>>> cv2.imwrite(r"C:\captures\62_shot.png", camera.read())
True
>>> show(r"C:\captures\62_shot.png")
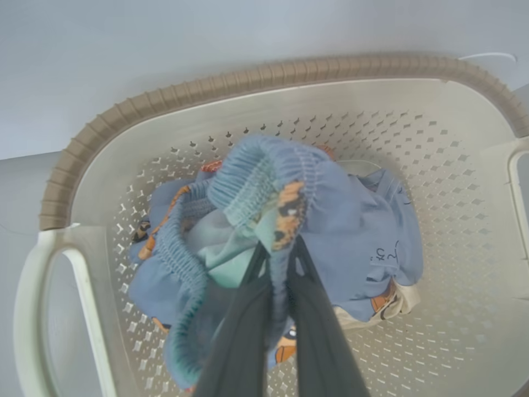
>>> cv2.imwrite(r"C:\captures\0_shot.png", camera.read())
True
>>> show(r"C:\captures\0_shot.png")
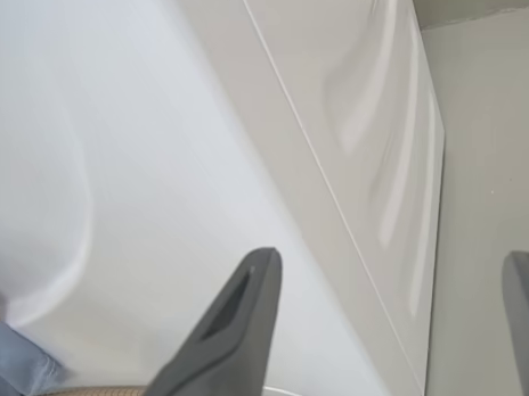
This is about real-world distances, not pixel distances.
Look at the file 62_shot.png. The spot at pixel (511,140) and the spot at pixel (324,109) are 0.13 metres apart.
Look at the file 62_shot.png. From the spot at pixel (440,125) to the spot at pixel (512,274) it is 0.12 metres.
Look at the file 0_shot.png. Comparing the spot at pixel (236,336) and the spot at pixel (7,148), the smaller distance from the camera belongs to the spot at pixel (236,336).
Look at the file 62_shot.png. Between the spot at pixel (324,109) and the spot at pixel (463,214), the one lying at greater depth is the spot at pixel (463,214).
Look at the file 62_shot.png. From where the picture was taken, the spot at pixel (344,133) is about 0.21 metres away.
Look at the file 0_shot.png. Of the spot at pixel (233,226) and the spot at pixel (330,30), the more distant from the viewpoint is the spot at pixel (330,30).
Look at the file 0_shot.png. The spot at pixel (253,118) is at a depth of 0.25 metres.
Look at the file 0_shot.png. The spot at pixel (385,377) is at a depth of 0.37 metres.
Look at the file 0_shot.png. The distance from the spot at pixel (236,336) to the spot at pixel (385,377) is 0.32 metres.
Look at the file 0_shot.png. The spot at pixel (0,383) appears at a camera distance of 0.44 metres.
